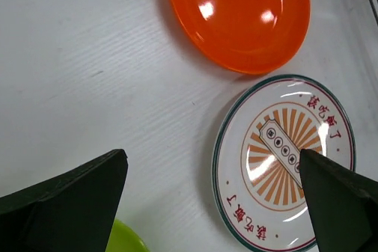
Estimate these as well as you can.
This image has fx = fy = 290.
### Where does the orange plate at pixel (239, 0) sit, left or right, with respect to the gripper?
Right

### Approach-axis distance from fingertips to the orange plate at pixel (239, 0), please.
178 mm

